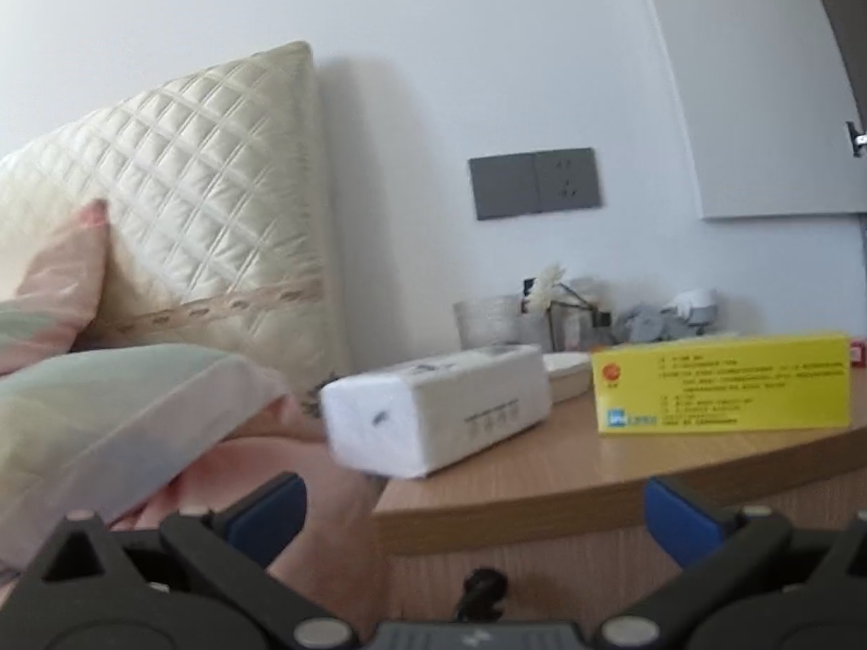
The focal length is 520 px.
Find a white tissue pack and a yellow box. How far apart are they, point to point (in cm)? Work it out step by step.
White tissue pack: pixel (412, 417), depth ≈ 27.8 cm
Yellow box: pixel (766, 382), depth ≈ 26.4 cm
Difference in the image plane ≈ 19.8 cm
Depth difference = 27.8 − 26.4 = 1.4 cm
Straight-line distance = √(difference in the image plane² + depth difference²) = √(19.8² + 1.4²) = 19.8 cm
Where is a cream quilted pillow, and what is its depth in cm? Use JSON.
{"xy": [208, 168], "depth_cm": 52.3}
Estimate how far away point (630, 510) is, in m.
0.241
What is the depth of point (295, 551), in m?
0.318
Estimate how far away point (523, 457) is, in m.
0.305
